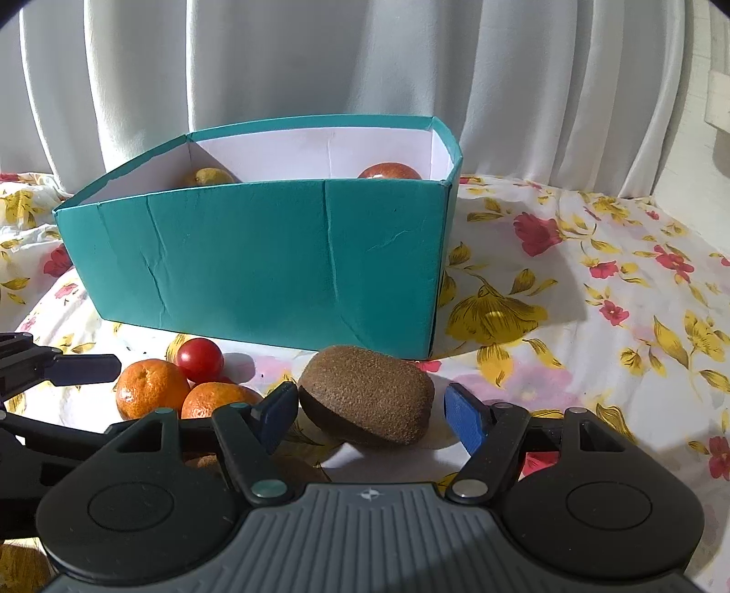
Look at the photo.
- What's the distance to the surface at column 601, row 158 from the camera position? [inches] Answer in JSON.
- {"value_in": 15.8}
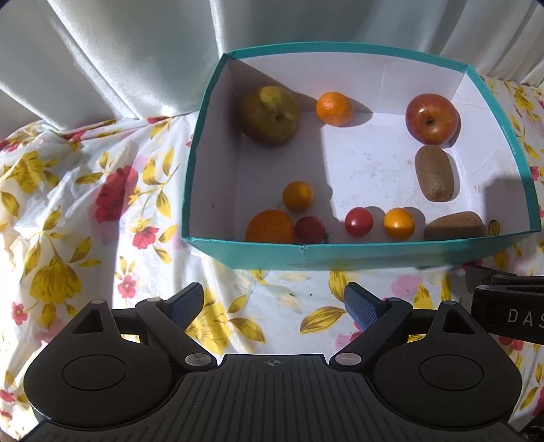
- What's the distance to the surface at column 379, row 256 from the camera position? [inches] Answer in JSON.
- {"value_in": 6.5}
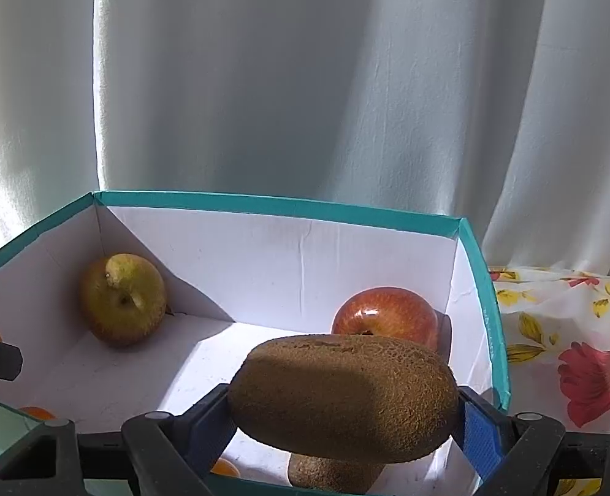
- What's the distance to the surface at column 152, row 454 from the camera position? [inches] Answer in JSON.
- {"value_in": 3.0}
